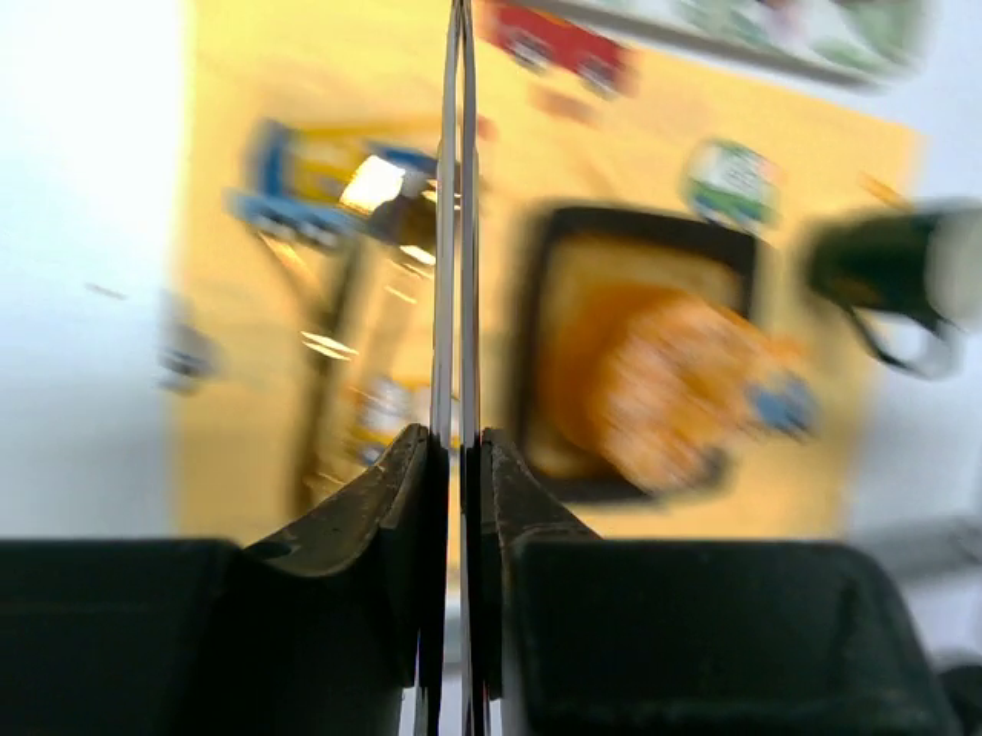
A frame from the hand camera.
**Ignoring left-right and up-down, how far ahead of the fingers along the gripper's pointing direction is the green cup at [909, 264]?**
8.9 in

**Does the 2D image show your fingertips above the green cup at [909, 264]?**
no

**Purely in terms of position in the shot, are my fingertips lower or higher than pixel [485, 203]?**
lower

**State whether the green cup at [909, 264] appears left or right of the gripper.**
right

